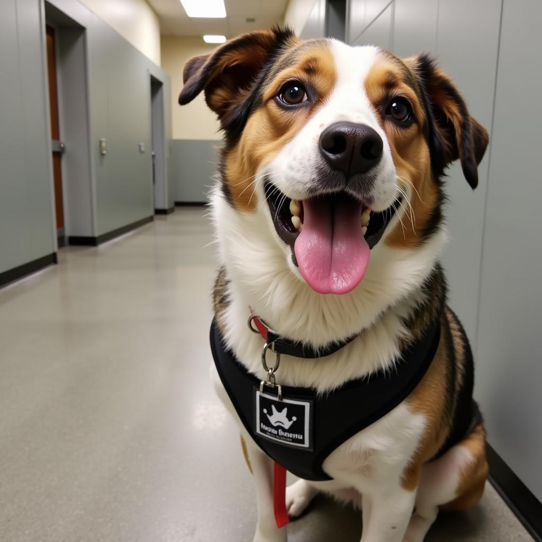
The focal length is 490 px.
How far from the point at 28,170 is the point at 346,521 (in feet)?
13.2

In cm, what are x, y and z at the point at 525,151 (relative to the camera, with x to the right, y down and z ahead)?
(73, -34, 139)

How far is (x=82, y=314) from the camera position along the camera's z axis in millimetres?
3180

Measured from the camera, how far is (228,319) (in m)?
1.17

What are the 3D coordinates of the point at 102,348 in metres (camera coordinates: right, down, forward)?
(-0.90, 0.41, 2.62)

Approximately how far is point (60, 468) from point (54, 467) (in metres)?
0.02

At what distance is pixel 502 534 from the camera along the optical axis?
1396 millimetres

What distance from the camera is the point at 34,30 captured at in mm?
4281

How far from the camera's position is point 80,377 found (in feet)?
7.47

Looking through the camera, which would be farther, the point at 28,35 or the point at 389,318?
the point at 28,35

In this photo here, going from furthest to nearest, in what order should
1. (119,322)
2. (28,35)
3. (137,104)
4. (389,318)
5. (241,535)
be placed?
(137,104) → (28,35) → (119,322) → (241,535) → (389,318)

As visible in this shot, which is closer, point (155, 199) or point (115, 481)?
point (115, 481)

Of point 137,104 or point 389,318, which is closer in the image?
point 389,318

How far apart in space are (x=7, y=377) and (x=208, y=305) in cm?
138

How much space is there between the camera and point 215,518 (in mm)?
1425

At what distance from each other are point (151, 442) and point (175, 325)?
125 cm

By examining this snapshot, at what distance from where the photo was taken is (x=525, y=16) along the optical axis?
138 cm

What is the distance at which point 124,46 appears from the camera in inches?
274

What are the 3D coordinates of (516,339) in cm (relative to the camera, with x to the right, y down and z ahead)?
(72, 20, 144)

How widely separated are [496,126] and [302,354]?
1.06m

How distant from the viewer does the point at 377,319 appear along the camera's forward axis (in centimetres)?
104

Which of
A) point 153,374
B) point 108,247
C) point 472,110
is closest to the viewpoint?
point 472,110

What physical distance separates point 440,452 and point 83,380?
1.64 meters
